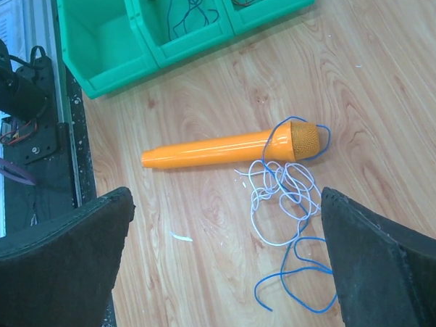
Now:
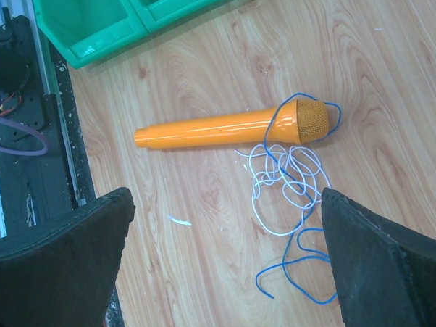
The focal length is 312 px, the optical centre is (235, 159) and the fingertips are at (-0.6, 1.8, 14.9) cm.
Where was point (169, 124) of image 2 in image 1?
[174, 146]
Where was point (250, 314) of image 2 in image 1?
out of view
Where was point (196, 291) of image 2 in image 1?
[195, 306]
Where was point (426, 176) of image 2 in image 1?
[409, 189]
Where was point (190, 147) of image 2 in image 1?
[193, 167]
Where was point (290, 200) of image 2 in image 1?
[287, 212]
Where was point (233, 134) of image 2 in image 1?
[233, 153]
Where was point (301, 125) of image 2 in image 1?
[295, 142]
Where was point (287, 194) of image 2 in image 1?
[284, 206]
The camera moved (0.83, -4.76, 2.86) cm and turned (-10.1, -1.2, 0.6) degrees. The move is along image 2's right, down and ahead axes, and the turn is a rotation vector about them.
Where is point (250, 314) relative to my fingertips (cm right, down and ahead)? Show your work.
In image 1: out of view, so can't triangulate
Estimated depth ≈ 35.0 cm
Right of the camera = (x − centre x) × depth / focal length = (250 − 235) × 35.0 / 312 = 1.7 cm
Down from the camera = (y − centre y) × depth / focal length = (314 − 159) × 35.0 / 312 = 17.4 cm
From the fingertips = (right, down, depth) − fingertips = (1.7, 17.4, 35.0) − (-0.6, 1.8, 14.9) = (2.3, 15.6, 20.1) cm
Between the fingers? no
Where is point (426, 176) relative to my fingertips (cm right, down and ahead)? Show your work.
In image 1: (409, 189)
Lens distortion: small
Corrected for the turn = (409, 189) rotated by (10.1, 1.2, -0.6) degrees = (418, 132)
Parallax in y = 132 − 176 = -44 px
Pixels from centre = 132 − 159 = -27 px
Depth = (focal length × move down − pixels from centre × move ahead) / parallax = (312 × (-4.76) − (-27) × 2.86) / (-44) = (-1485.12 − (-77.22)) / (-44) = -1407.9 / (-44) = 32.0 cm
Right of the camera = (x − centre x) × depth / focal length = (426 − 235) × 32.0 / 312 = 19.6 cm
Down from the camera = (y − centre y) × depth / focal length = (176 − 159) × 32.0 / 312 = 1.7 cm
From the fingertips = (right, down, depth) − fingertips = (19.6, 1.7, 32.0) − (-0.6, 1.8, 14.9) = (20.2, -0.1, 17.1) cm
Between the fingers? no
